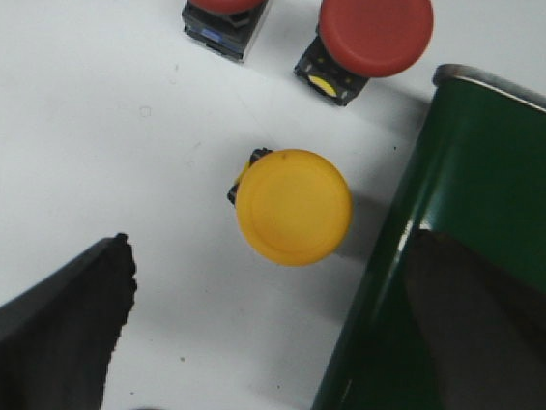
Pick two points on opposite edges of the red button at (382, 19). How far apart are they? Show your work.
True span ≈ 3.8 cm
Opposite edges: (319, 19), (432, 19)
Span in the image = 432 - 319 = 113 px
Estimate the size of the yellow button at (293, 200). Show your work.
True span ≈ 3.8 cm
Opposite edges: (293, 150), (293, 265)
Span in the image = 265 - 150 = 115 px
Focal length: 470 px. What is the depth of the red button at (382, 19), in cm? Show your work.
Distance from the camera = focal length · true span / span in the image = 470 · 3.8 / 113 = 15.8 cm
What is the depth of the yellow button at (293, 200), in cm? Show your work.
Distance from the camera = focal length · true span / span in the image = 470 · 3.8 / 115 = 15.5 cm
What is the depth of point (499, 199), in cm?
16.5
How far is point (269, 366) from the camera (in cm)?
22.8
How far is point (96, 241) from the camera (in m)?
0.225
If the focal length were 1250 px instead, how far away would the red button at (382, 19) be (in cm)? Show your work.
Distance from the camera = focal length · true span / span in the image = 1250 · 3.8 / 113 = 42.0 cm
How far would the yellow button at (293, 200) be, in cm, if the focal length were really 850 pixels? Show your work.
Distance from the camera = focal length · true span / span in the image = 850 · 3.8 / 115 = 28.1 cm
